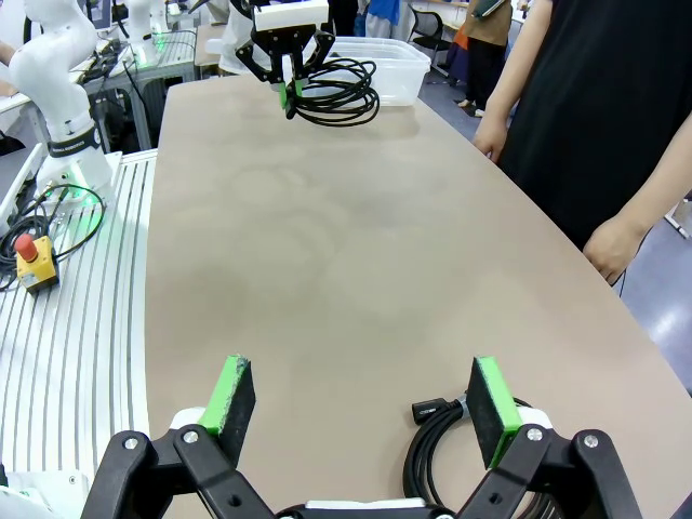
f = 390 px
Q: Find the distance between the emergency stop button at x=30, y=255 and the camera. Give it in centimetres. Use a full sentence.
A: Along the camera's viewing axis, the emergency stop button at x=30, y=255 is 53 cm out.
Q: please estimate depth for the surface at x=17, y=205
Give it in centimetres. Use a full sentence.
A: The depth of the surface at x=17, y=205 is 71 cm.
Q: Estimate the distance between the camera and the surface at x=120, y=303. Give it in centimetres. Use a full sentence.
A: The depth of the surface at x=120, y=303 is 58 cm.
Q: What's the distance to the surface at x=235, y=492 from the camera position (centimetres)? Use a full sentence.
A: The range from the camera to the surface at x=235, y=492 is 7 cm.
